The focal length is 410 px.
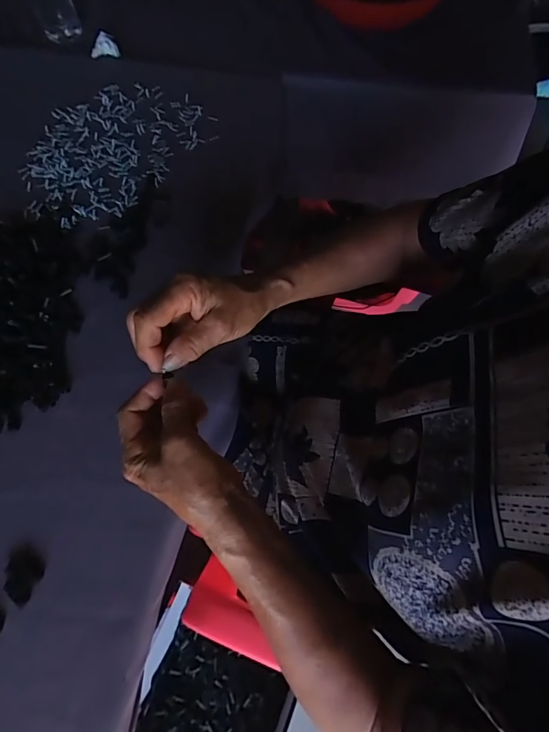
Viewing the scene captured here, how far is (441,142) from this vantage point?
648 millimetres

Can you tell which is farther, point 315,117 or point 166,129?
point 315,117

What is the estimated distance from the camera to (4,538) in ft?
1.278

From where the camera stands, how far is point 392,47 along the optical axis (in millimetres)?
610

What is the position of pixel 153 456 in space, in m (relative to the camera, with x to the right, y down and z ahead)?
(-0.084, 0.061, 0.298)

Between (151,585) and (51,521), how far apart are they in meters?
0.108

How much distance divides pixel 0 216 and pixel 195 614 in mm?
497

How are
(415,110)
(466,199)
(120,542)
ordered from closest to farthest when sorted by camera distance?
(466,199) < (120,542) < (415,110)

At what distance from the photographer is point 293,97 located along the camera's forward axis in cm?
58.9

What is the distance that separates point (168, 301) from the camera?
0.989 ft

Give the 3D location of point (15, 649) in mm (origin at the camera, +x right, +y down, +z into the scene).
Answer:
(-211, 227, 367)

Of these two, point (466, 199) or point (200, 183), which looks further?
point (200, 183)

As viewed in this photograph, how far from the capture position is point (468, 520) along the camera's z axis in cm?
23.9

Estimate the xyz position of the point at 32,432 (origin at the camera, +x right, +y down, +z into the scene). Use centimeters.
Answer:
(-23.6, 6.2, 41.6)

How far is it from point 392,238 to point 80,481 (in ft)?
1.264

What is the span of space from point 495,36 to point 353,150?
0.307m

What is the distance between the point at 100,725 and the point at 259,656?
130mm

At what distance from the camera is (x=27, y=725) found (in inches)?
14.06

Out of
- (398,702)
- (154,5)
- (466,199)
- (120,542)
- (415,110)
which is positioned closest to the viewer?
(398,702)

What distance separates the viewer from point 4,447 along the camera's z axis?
414 mm

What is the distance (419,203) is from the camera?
0.787 metres

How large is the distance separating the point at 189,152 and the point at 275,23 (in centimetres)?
29.2

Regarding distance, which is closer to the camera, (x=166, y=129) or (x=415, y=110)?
(x=166, y=129)
